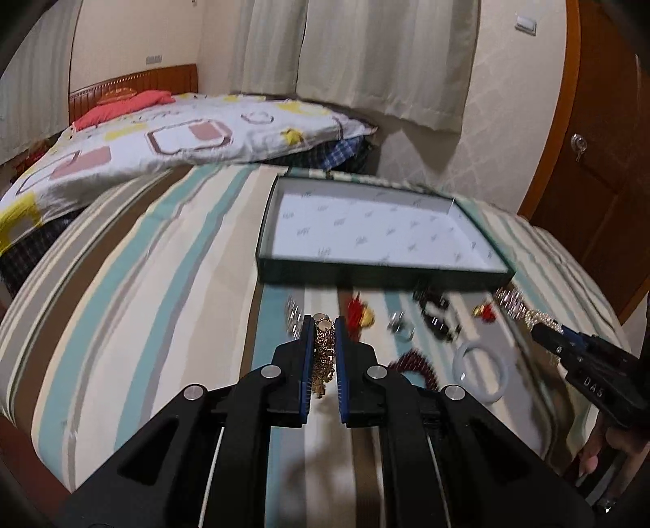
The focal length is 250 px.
Query: delta depth the folded quilt at (163, 138) vs the open dark green box at (382, 278)? Measure in centimetres. Format: JSON
Result: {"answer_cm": 29.0}
Query: What's the straight distance from the open dark green box at (382, 278) over to pixel (427, 98)? Measure in centimetres. Format: JSON
Result: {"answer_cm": 85.7}
Query: Distance of pixel (319, 423) relative to the folded quilt at (163, 138)? Measure in centimetres. Format: JSON
Result: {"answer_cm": 76.7}
Query: What is the distance between the camera and pixel (382, 275)? Measure in centimetres. Format: JSON
Result: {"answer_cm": 25.1}
